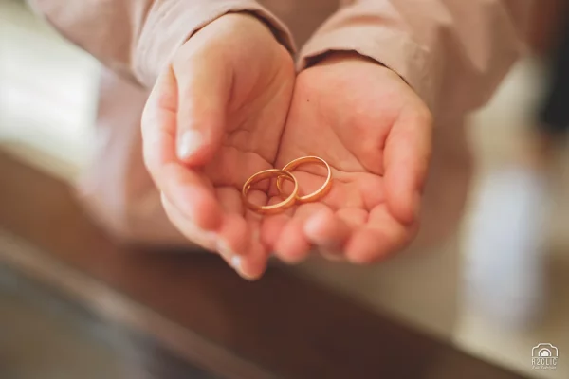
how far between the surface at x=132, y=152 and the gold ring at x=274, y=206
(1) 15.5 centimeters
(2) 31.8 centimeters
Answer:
1
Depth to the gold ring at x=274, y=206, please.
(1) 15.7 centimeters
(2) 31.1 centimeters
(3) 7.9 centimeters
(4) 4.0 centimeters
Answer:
2
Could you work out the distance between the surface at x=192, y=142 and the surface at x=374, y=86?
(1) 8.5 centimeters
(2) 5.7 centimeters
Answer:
1
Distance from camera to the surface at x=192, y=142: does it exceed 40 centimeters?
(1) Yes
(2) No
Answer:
2
